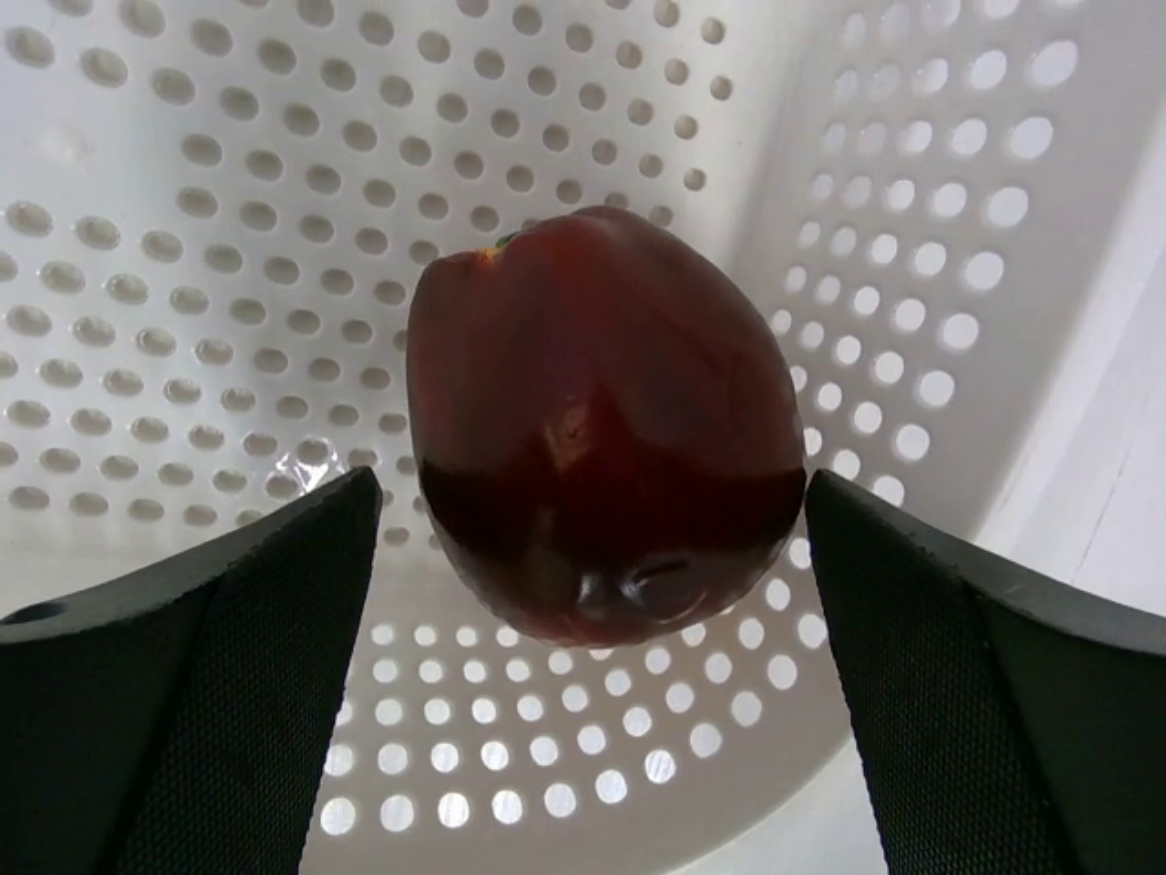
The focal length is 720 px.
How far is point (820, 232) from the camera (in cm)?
16.8
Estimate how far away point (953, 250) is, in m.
0.136
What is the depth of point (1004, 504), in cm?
12.8
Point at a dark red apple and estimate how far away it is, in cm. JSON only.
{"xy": [593, 429], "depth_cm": 11.3}
